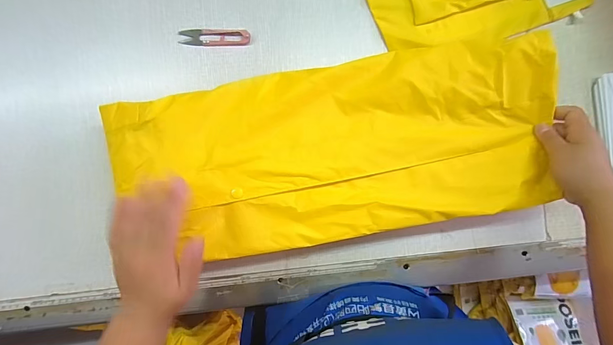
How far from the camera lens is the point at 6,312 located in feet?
1.53

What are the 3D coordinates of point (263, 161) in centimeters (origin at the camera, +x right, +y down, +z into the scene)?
(-5.3, -1.3, 39.2)

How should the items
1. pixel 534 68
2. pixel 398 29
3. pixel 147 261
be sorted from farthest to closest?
pixel 398 29
pixel 534 68
pixel 147 261

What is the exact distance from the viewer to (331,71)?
39.8cm

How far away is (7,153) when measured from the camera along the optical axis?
47.2cm

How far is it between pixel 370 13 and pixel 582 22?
32.0 centimetres

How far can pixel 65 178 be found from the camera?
1.542 ft

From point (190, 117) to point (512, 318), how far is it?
125.3 cm

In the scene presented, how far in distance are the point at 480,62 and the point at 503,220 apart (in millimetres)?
241

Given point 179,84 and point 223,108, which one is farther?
point 179,84

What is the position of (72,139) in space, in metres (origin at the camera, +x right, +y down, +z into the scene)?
(-0.346, -0.049, 0.469)

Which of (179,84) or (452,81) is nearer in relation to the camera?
(452,81)

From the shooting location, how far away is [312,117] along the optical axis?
397 mm

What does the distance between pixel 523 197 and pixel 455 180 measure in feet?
0.28

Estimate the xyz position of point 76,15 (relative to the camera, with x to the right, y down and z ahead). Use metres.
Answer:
(-0.343, -0.234, 0.474)

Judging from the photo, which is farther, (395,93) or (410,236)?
(410,236)

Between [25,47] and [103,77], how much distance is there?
126 mm

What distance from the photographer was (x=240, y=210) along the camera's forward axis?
15.26 inches

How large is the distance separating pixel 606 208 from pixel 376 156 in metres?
0.25

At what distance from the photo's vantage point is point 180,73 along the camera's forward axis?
0.47 meters

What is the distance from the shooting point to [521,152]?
1.353ft

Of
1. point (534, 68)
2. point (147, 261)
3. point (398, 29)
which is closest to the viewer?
point (147, 261)

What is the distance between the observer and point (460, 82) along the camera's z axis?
39.8 cm
